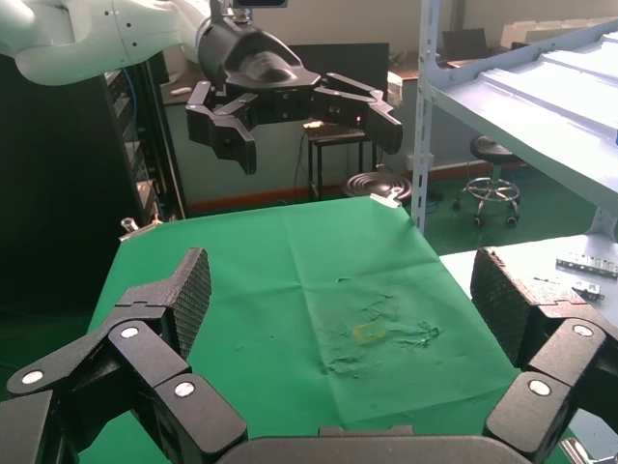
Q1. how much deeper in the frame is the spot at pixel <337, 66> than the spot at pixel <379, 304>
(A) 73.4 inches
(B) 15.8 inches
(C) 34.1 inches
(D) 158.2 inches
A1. A

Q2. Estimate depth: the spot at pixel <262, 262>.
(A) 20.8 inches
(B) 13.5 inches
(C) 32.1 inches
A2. C

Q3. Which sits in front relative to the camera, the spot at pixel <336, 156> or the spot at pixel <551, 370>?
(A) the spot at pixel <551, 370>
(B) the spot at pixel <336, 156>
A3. A

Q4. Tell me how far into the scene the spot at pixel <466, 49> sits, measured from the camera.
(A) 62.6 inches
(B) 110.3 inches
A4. B

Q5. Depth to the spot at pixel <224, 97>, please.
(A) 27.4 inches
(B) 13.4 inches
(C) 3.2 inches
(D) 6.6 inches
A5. B

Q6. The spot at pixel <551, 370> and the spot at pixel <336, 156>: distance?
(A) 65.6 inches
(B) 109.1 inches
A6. B

